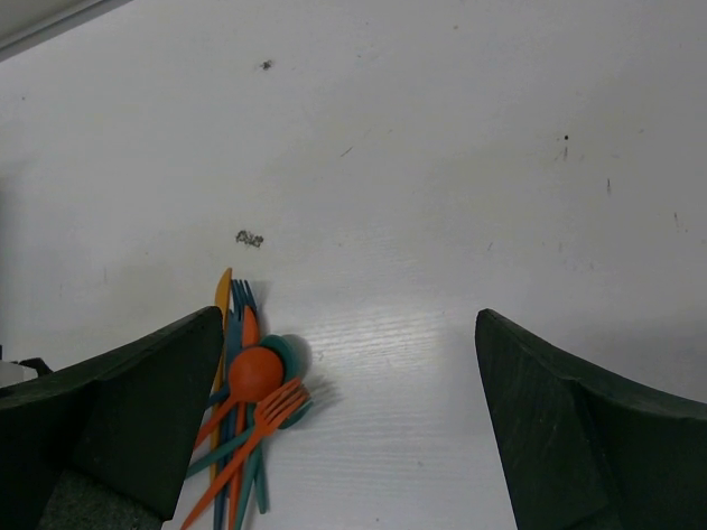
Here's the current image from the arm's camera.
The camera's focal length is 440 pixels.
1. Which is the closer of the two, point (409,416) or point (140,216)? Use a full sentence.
When point (409,416) and point (140,216) are compared by distance to the camera, the closer is point (409,416).
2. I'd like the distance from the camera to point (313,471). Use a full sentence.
The photo places point (313,471) at a depth of 33.6 cm.
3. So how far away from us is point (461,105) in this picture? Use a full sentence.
Point (461,105) appears at a camera distance of 33.7 cm.
